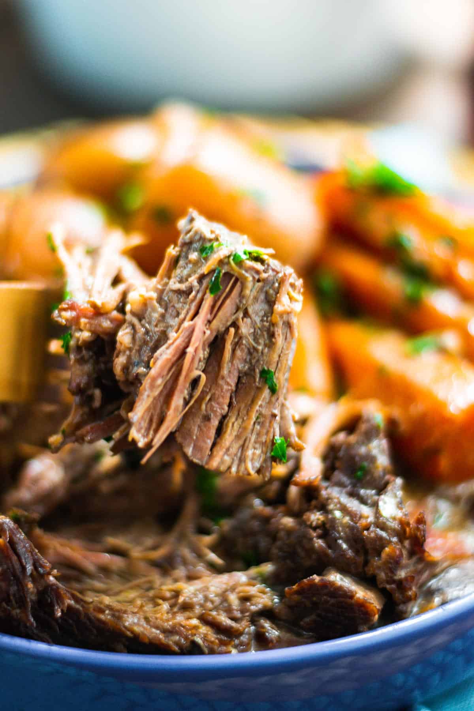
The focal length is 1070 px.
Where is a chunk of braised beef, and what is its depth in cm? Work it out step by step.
Pixel: (185, 350)
Edge pixels: (57, 320), (288, 374)
Apparent size = √((288 − 57)² + (374 − 320)²) = 237 px
Actual size ≈ 5.5 cm
Distance = focal length × actual size ÷ apparent size = 1070 × 5.5 ÷ 237 = 24.8 cm
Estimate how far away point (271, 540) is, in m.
0.277
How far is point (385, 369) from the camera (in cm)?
33.9
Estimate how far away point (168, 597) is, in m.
0.268
